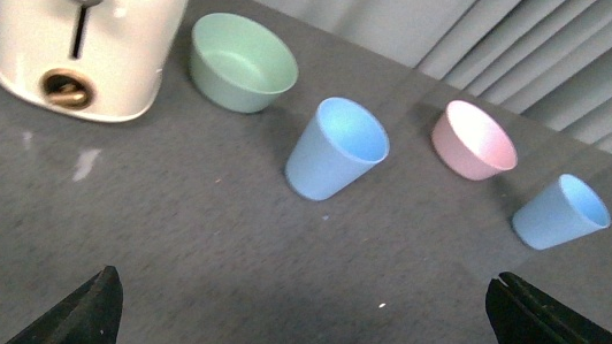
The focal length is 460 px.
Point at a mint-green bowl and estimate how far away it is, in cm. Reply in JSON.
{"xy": [243, 67], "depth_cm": 52.4}
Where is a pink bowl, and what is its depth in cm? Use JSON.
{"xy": [488, 143], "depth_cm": 65.4}
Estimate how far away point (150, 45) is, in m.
0.32
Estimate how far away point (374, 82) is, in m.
0.66
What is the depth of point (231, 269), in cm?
37.0
